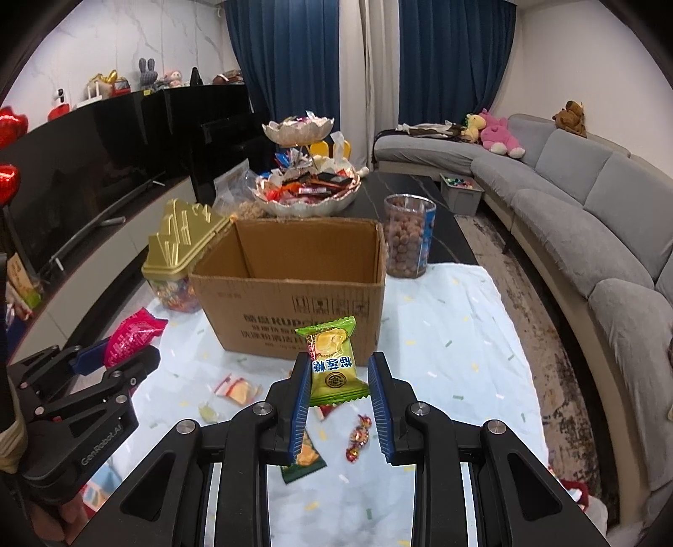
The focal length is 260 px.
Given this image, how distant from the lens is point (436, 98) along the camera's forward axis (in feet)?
6.45

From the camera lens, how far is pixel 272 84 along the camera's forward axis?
1.99 meters

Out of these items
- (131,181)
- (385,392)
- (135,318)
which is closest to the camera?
(385,392)

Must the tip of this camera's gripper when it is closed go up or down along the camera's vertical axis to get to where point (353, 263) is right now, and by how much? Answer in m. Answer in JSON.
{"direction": "up", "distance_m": 0.078}

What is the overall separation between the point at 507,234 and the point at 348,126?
5.940 feet

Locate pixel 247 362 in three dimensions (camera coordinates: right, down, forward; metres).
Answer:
(-0.140, 0.109, 0.363)

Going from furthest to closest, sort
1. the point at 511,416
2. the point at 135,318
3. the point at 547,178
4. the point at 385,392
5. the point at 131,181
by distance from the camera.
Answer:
the point at 547,178, the point at 131,181, the point at 511,416, the point at 135,318, the point at 385,392

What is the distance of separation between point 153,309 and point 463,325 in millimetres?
610

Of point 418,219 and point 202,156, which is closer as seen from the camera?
point 418,219

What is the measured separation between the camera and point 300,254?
1.359 feet

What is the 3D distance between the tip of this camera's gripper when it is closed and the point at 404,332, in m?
0.29

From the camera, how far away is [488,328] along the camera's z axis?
0.39m

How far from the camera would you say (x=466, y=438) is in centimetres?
6.2

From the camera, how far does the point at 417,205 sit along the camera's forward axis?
0.49 meters

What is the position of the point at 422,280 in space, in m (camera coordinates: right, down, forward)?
(0.160, -0.018, 0.492)

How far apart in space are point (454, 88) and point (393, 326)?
277.5cm

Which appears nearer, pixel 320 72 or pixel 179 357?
pixel 179 357

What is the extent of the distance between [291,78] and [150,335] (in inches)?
109.45

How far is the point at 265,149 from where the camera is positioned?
2178mm

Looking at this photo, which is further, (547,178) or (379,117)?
(379,117)

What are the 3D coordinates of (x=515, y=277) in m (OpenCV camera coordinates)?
(0.901, -0.062, 1.119)

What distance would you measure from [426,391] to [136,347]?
33.0cm

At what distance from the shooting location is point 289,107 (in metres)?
2.13

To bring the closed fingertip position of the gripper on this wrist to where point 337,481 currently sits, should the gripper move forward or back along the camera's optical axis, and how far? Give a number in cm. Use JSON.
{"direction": "forward", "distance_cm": 10.5}

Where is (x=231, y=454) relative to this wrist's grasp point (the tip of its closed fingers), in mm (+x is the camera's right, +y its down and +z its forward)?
(-30, 6, -76)

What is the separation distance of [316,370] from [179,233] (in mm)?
434

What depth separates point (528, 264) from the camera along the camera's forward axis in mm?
1156
